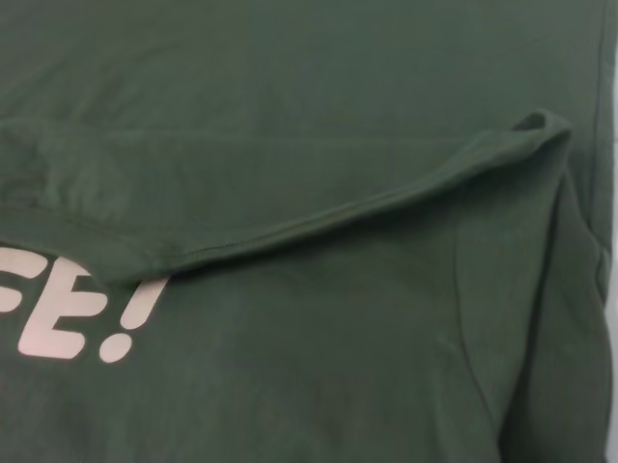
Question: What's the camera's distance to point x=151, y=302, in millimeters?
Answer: Maybe 255 mm.

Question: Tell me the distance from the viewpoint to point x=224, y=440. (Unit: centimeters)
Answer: It's about 21.3 cm away.

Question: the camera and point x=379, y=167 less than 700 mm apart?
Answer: yes

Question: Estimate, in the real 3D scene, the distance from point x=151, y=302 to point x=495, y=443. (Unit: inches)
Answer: They're about 5.9 in apart.

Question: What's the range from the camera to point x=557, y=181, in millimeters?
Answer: 266 mm or so.

